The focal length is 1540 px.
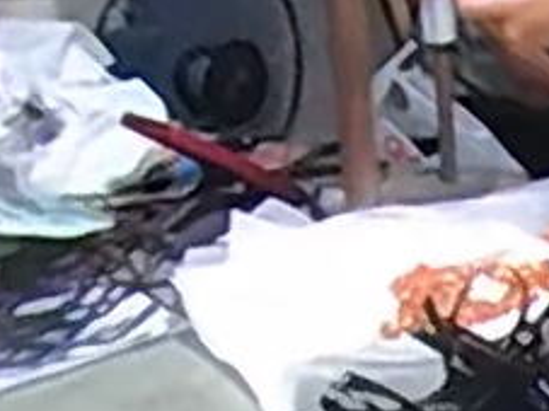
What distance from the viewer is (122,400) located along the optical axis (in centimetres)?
112.3

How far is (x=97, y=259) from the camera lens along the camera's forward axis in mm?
1291

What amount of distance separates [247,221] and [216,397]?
18.4 cm

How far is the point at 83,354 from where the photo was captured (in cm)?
117.4

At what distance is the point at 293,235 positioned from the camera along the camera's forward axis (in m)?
1.24

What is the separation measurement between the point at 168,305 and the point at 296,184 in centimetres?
37.0

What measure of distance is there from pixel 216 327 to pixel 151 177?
310mm

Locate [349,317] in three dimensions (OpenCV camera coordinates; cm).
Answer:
(5.9, 8.8, 120.8)

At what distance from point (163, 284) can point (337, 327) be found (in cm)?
14.2

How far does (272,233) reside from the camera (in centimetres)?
124.1

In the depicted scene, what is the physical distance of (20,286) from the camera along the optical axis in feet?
4.08

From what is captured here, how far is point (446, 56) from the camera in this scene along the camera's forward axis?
1.32 metres

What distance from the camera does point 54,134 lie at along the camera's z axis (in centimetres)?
145.5

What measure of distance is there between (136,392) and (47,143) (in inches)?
15.69

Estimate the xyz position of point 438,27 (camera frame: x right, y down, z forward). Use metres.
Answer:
(0.140, -0.151, 1.299)

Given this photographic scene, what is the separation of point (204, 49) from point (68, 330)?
0.89 m

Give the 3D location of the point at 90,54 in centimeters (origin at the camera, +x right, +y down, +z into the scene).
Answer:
(-18.0, -14.9, 153.7)

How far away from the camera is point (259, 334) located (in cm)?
119.7
